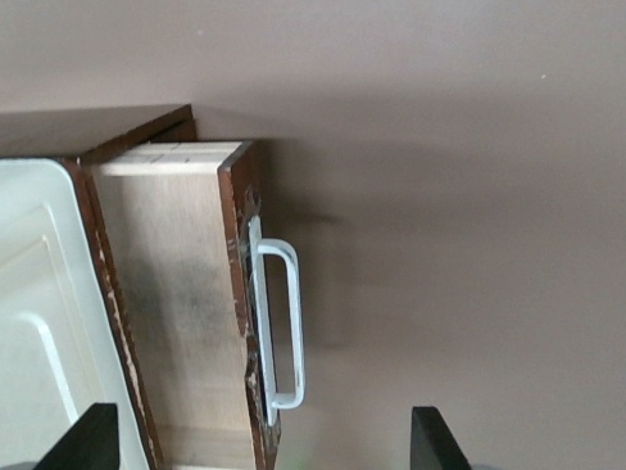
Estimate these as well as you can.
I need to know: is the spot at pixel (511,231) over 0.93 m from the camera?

No.

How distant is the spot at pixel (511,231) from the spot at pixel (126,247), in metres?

0.382 m.

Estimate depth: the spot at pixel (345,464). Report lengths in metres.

0.719 m.

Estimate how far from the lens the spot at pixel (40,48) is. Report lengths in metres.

0.514 m.

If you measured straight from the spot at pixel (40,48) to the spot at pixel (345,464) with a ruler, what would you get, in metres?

0.658 m.

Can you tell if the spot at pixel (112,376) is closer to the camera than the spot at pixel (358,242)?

Yes.

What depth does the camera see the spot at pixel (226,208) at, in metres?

0.356 m.

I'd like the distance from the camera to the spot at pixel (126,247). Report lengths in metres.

0.397 m.

